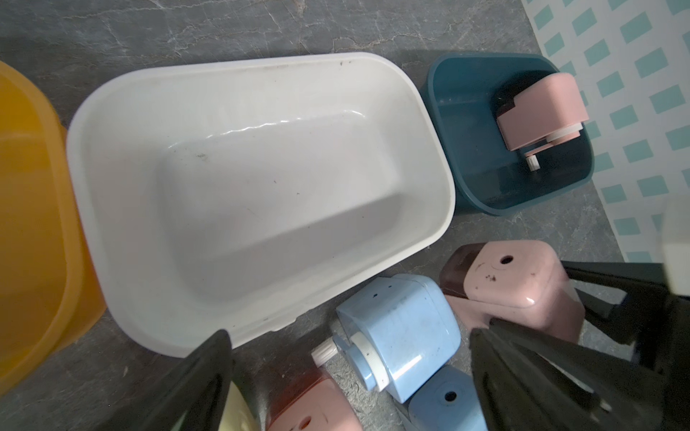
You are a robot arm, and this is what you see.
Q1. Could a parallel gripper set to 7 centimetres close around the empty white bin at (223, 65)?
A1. No.

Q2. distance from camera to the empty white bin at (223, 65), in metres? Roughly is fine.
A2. 0.16 metres.

